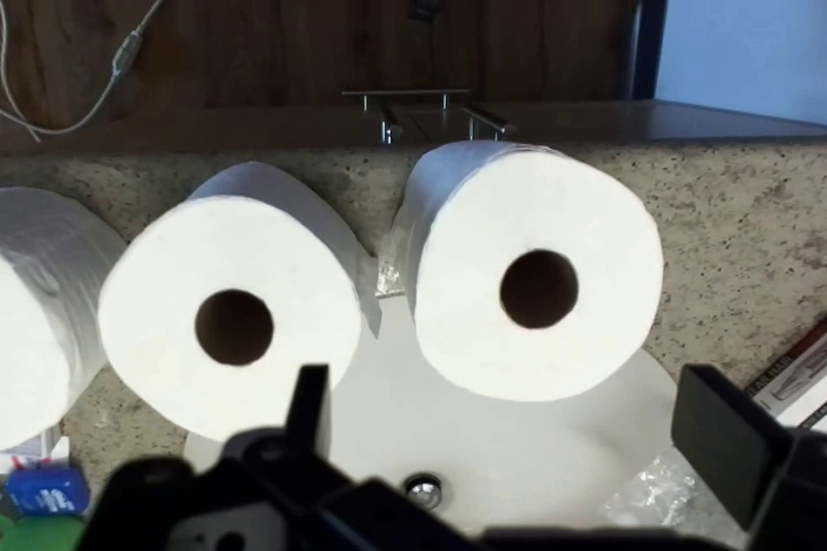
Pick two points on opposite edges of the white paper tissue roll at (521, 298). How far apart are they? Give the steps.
True size ~ 13.5 cm
Endpoints: (508, 398), (541, 148)
Size in the image = sqrt((541 - 508)**2 + (398 - 148)**2) = 252 px
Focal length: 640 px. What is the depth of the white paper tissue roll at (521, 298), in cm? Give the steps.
Distance from the camera = focal length * true size / size in the image = 640 * 13.5 / 252 = 34.3 cm
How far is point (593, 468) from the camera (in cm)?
53.5
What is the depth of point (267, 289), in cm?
32.2
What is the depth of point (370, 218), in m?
0.428
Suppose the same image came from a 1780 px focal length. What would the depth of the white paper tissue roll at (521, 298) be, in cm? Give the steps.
Distance from the camera = focal length * true size / size in the image = 1780 * 13.5 / 252 = 95.4 cm
